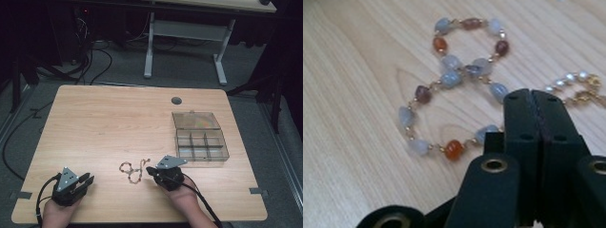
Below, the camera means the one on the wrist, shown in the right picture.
Please report the distance between the lens and point (531, 112). In cm, please. Reply in plain English.
Point (531, 112) sits about 9.1 centimetres away.

In the actual world, point (531, 112) is how far from point (374, 36)? In cm, please. Reply in plain English.
Approximately 13.6 centimetres.

How far would I have to move to get from point (345, 156) to point (522, 48) in a straight line? In cm, please. Reply in plain English.
~10.6 centimetres

